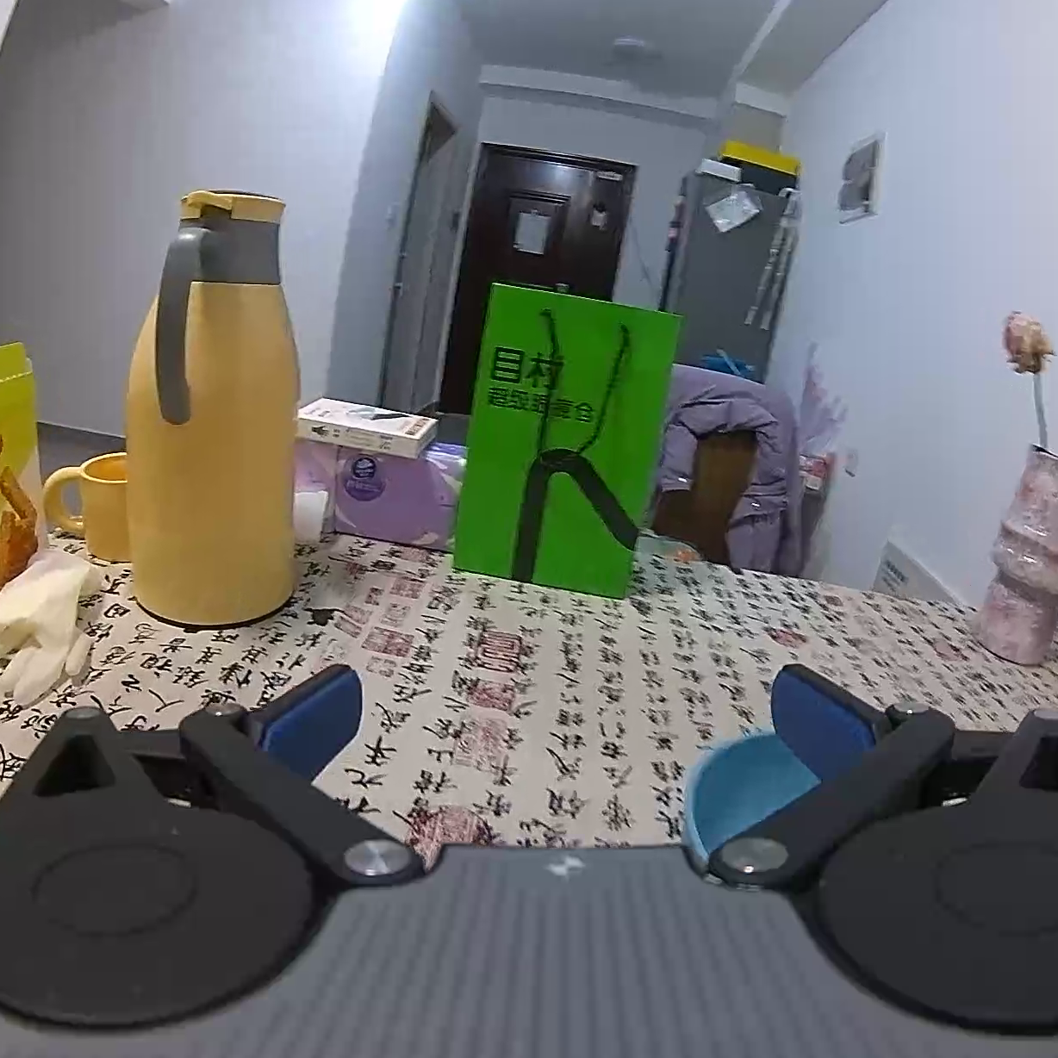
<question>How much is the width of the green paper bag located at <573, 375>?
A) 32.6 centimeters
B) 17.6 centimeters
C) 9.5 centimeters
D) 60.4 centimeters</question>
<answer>B) 17.6 centimeters</answer>
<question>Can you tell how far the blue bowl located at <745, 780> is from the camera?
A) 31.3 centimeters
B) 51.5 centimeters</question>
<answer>A) 31.3 centimeters</answer>
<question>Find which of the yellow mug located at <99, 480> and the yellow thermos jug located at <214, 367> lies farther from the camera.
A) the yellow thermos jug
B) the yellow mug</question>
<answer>B) the yellow mug</answer>
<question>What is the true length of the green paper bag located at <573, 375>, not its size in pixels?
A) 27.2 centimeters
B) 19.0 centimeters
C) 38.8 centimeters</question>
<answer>A) 27.2 centimeters</answer>
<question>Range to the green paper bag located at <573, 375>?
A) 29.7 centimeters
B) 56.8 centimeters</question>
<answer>B) 56.8 centimeters</answer>
